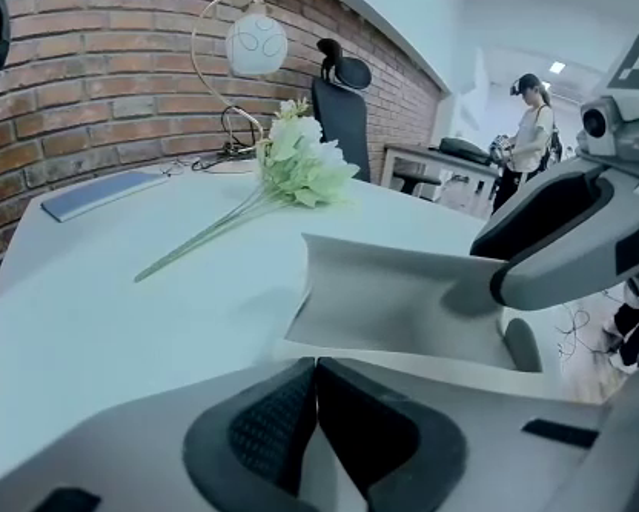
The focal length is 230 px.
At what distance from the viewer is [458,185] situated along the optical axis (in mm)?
3492

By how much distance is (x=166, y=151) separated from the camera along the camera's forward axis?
555 millimetres

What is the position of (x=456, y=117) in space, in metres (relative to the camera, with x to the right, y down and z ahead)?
(1.730, -1.723, 2.377)

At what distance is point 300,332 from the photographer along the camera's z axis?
0.152 meters

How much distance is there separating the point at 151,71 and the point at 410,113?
1959mm

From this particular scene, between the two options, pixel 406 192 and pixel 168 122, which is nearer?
pixel 168 122

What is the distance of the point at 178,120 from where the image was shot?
21.37 inches

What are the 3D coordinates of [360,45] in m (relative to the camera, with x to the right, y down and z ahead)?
(0.216, -1.098, 0.938)

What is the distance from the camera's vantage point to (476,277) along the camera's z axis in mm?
137

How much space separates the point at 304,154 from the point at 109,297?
0.264 m

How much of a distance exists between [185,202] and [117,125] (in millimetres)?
418

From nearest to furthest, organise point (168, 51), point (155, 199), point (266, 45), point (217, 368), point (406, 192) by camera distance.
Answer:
point (217, 368), point (155, 199), point (266, 45), point (168, 51), point (406, 192)

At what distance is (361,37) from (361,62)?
13.07 inches

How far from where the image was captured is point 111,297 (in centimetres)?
14.2

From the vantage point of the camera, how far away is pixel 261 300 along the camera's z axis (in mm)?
166

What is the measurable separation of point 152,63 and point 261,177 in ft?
1.744

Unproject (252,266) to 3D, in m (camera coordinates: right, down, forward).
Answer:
(-0.059, 0.010, 0.198)

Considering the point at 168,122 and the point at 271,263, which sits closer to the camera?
the point at 271,263

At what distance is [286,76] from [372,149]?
879 mm

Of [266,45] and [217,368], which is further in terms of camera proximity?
[266,45]

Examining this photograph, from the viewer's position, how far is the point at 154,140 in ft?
1.689

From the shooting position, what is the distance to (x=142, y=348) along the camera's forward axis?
0.116m

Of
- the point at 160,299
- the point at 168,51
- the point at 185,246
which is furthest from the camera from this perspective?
the point at 168,51
